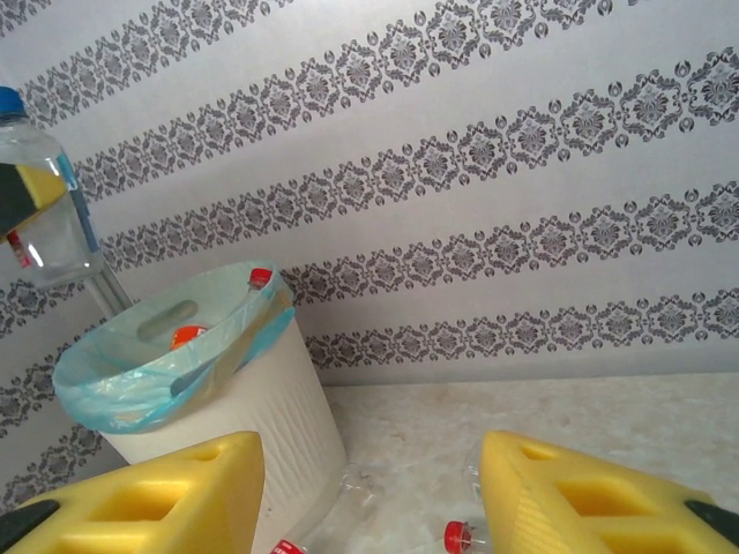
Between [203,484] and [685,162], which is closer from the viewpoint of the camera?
[203,484]

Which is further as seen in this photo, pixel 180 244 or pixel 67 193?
pixel 180 244

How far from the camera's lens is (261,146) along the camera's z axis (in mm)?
646

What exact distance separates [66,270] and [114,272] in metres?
0.56

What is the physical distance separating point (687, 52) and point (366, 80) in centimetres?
33.6

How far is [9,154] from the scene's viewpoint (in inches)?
13.89

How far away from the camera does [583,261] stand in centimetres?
57.3

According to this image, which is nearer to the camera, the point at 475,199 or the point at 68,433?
the point at 475,199

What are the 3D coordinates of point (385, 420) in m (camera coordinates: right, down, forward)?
(0.023, 0.212, 0.694)

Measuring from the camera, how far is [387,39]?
0.53 metres

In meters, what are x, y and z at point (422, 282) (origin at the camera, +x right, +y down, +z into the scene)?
(0.077, 0.000, 0.668)

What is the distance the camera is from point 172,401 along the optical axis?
0.43 metres

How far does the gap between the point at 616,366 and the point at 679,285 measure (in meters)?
0.14

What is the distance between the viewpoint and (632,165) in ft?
1.65

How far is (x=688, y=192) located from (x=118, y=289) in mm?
948

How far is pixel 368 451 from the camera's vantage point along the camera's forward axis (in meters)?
0.65

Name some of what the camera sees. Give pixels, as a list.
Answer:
- red-capped bottle (458, 537)

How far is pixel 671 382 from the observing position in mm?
570
